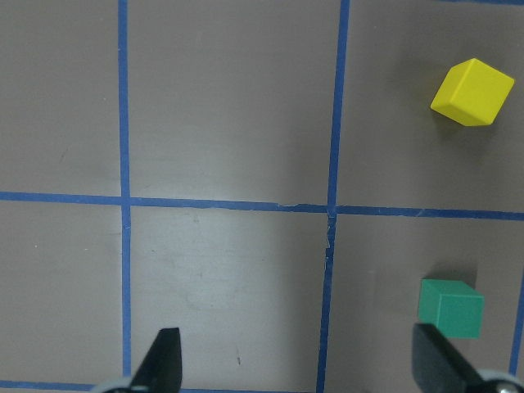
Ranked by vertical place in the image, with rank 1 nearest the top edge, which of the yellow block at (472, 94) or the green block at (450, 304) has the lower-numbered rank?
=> the yellow block
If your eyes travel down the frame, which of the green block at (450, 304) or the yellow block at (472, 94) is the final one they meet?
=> the green block
